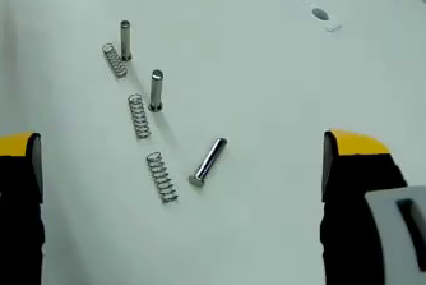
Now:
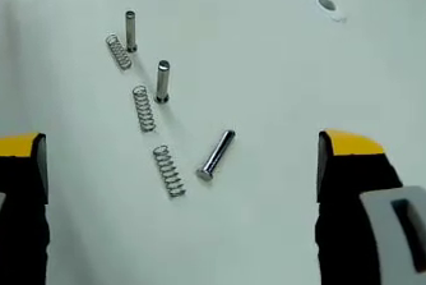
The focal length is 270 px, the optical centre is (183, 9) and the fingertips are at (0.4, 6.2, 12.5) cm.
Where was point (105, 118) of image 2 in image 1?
[100, 124]
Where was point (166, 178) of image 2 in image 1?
[159, 184]
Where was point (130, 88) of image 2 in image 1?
[126, 96]
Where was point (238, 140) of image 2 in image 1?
[230, 148]
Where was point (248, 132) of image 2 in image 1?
[240, 139]
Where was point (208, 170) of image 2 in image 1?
[200, 177]
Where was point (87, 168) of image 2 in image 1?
[83, 172]
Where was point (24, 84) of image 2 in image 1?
[21, 90]
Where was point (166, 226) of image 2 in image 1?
[160, 231]
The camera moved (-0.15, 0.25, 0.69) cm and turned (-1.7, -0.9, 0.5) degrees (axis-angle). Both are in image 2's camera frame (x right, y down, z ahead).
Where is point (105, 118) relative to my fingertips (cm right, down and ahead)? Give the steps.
In image 1: (100, 124)
Lens distortion: too large to triangulate
Depth by eye ≈ 26.0 cm
Right of the camera ≈ -8.2 cm
Down from the camera ≈ 11.4 cm
From the fingertips = (right, down, depth) − fingertips = (-8.2, 11.4, 26.0) − (0.4, 6.2, 12.5) = (-8.6, 5.2, 13.5) cm
If I closed now, would that point be between the fingertips? no
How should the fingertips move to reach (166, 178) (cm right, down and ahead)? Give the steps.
In image 1: (159, 184)
Lens distortion: too large to triangulate
Depth by eye ≈ 21.4 cm
Right of the camera ≈ -1.5 cm
Down from the camera ≈ 15.5 cm
From the fingertips = (right, down, depth) − fingertips = (-1.5, 15.5, 21.4) − (0.4, 6.2, 12.5) = (-1.9, 9.3, 8.9) cm
If I closed now, would that point be between the fingertips? no
